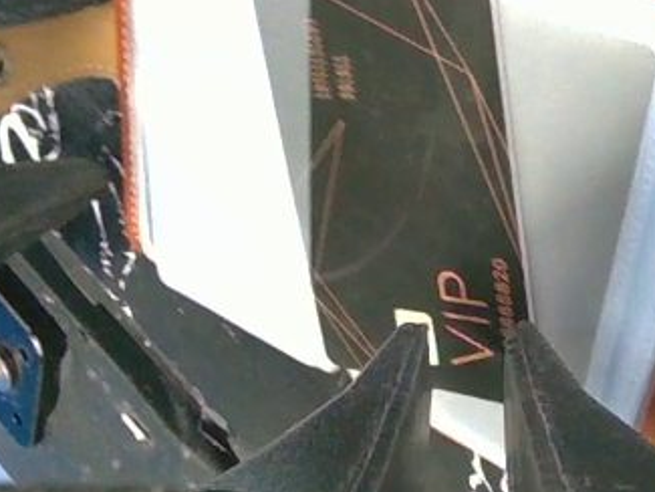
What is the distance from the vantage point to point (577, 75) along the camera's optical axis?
131mm

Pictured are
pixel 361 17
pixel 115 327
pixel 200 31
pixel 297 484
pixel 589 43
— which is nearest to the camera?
pixel 297 484

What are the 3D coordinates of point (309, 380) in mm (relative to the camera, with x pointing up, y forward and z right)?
(-33, 221, -3)

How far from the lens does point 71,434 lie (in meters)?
0.346

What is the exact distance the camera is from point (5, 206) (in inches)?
8.92

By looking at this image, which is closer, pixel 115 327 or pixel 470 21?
pixel 470 21

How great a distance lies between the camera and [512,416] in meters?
0.108

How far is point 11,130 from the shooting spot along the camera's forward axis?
28.6 cm

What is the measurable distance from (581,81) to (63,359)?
24.7 centimetres

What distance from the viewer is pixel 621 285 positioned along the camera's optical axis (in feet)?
0.449

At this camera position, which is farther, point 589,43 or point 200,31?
point 200,31

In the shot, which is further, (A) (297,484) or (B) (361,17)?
(B) (361,17)

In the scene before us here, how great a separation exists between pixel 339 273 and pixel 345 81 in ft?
0.132

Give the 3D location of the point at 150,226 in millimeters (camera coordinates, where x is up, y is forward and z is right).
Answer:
(5, 225, -42)

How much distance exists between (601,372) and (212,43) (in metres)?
0.103

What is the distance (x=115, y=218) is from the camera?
0.854 ft

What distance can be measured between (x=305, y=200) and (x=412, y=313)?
3.2 cm

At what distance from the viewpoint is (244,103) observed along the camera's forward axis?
0.604 ft

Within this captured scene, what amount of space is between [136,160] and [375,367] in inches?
4.73

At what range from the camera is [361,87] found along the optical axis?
6.33 inches

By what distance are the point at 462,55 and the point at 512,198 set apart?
0.026 meters

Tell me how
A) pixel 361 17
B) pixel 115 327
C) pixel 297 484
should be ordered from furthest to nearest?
pixel 115 327, pixel 361 17, pixel 297 484

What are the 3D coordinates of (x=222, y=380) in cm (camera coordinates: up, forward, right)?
(-3.7, 25.1, -2.8)
